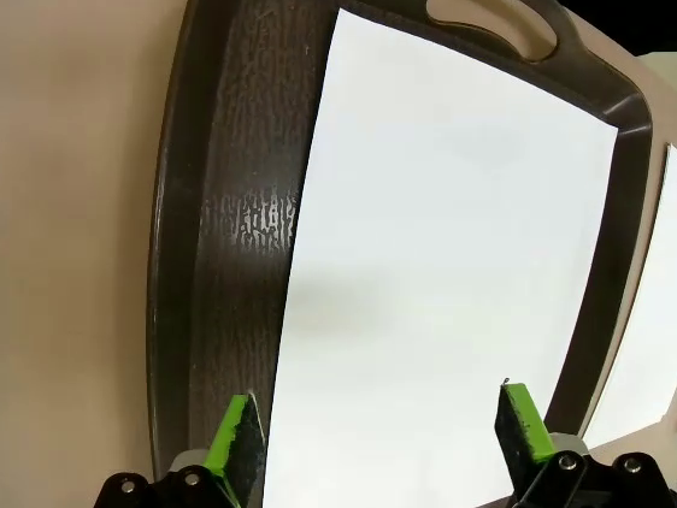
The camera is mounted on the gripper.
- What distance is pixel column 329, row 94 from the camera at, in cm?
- About 18.1 cm from the camera.
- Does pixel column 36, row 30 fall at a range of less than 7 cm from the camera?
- No
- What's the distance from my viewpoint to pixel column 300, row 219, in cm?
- Depth: 18.9 cm.
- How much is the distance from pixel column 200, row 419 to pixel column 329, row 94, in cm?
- approx 16.0 cm
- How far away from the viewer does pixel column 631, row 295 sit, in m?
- 0.311 m, roughly.
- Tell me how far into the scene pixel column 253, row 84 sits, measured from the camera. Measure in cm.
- I'd say 17.1 cm.
